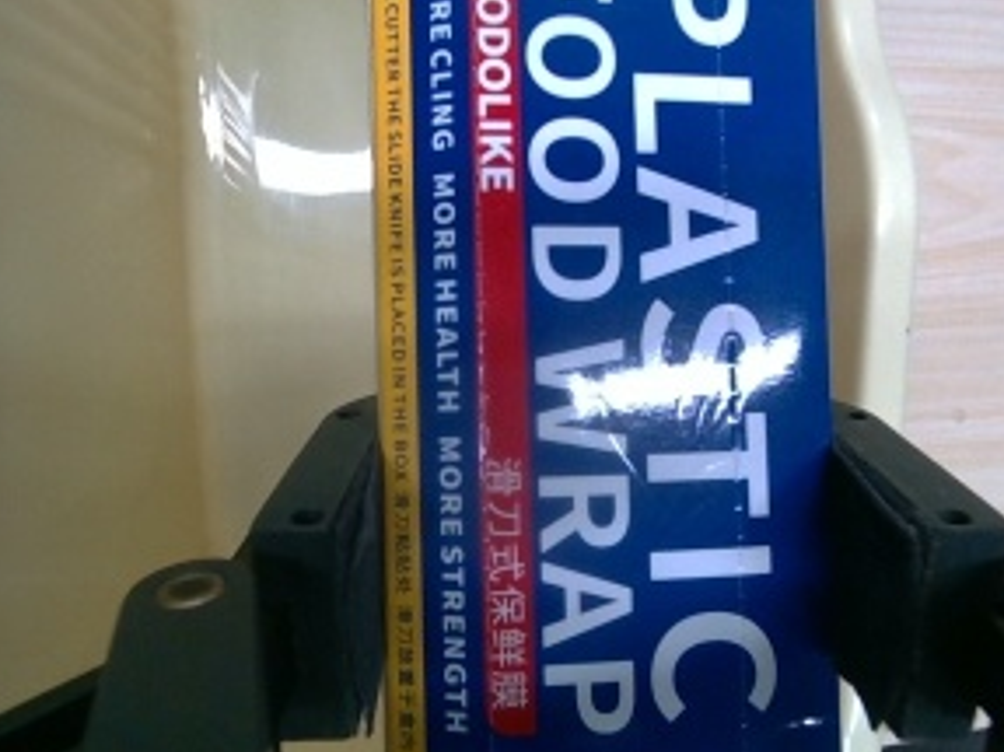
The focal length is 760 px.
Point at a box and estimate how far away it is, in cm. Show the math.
Location: (596, 152)
Endpoints: (382, 405), (826, 395)
Size in the image = sqrt((826 - 382)^2 + (405 - 395)^2) = 444 px
Real size ≈ 5.2 cm
Depth = focal length * real size / size in the image = 760 * 5.2 / 444 = 8.9 cm
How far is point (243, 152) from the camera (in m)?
0.251
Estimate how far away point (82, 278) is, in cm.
17.1
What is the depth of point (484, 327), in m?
0.086
